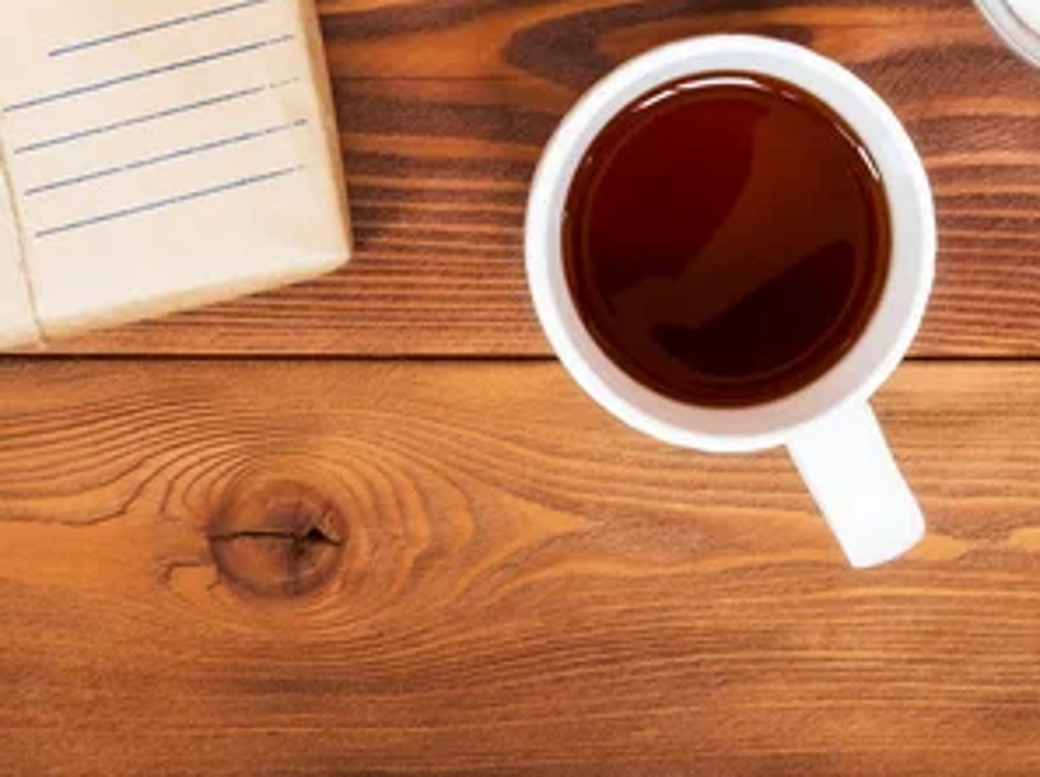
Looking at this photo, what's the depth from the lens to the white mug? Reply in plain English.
From the viewpoint of this photo, the white mug is 551 millimetres away.

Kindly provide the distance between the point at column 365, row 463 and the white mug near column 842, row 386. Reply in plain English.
The estimated distance from the white mug near column 842, row 386 to the point at column 365, row 463 is 130 millimetres.

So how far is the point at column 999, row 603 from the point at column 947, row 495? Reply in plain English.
The 3D distance between the point at column 999, row 603 and the point at column 947, row 495 comes to 32 millimetres.

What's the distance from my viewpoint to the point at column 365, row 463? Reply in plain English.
From where the picture was taken, the point at column 365, row 463 is about 611 millimetres away.

